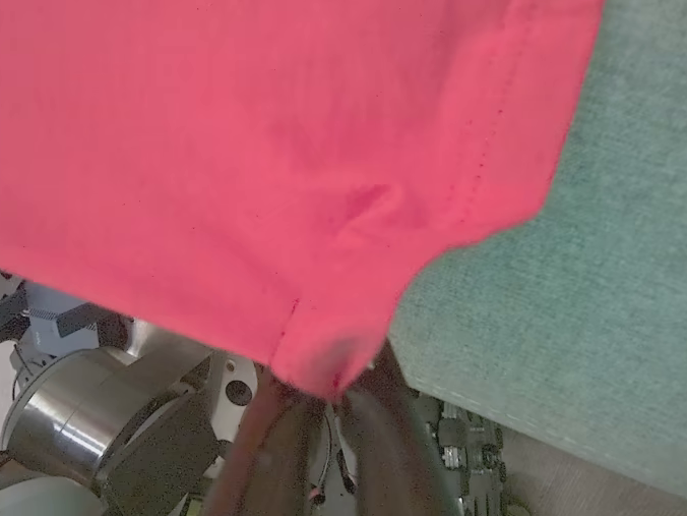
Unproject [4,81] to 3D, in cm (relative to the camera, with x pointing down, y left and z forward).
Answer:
(-6.1, 11.8, 17.0)

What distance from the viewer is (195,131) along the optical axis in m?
0.153

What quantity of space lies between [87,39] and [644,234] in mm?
170

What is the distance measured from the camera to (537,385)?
150mm

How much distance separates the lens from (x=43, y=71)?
0.165 metres

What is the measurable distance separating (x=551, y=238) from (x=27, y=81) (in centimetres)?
17.5

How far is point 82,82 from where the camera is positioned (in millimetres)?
162

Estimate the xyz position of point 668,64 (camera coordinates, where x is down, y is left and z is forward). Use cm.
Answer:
(-4.1, -6.8, 10.7)

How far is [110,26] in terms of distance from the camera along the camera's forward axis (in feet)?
0.502

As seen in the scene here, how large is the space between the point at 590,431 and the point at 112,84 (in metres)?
0.182

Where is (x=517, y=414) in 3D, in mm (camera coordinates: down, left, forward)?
(49, -54, 157)

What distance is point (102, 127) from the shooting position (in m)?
0.164

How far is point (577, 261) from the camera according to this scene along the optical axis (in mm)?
130

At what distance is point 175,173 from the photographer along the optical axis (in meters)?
0.158

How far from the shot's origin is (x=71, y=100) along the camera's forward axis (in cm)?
16.5

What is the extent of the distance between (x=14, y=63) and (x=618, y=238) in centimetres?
19.5

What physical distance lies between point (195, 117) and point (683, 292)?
0.460ft

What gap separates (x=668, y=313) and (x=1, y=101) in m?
0.219
